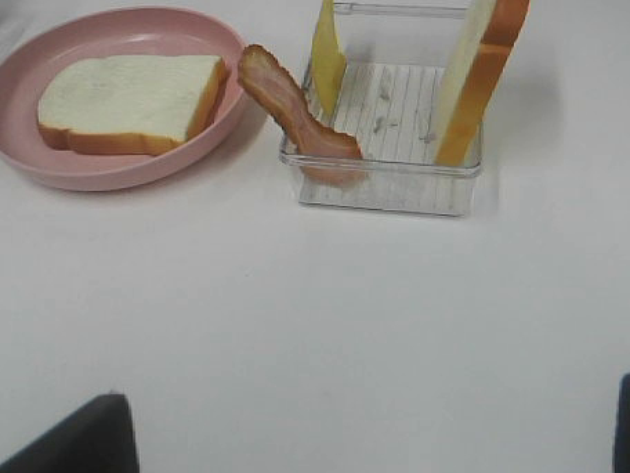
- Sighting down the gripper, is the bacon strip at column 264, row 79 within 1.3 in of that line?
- no
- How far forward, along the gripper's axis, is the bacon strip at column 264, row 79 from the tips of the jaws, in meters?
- 0.348 m
